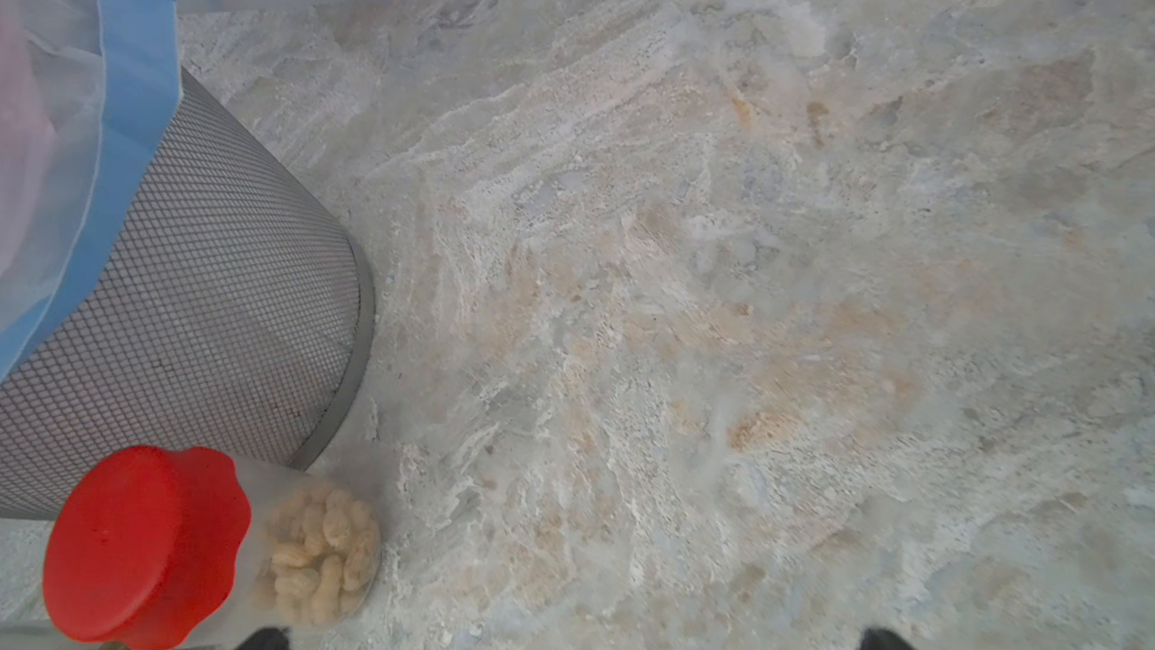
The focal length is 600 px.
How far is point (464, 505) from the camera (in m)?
0.323
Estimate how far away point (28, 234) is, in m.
0.187
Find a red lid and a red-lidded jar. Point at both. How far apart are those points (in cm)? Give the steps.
Red lid: pixel (155, 517), depth ≈ 21.8 cm
Red-lidded jar: pixel (202, 547), depth ≈ 22.2 cm
Gap in the image plane ≈ 1.9 cm
Depth gap = 22.2 - 21.8 = 0.4 cm
Straight-line distance = √(gap in the image plane² + depth gap²) = √(1.9² + 0.4²) = 1.9 cm
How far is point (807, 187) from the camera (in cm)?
33.1
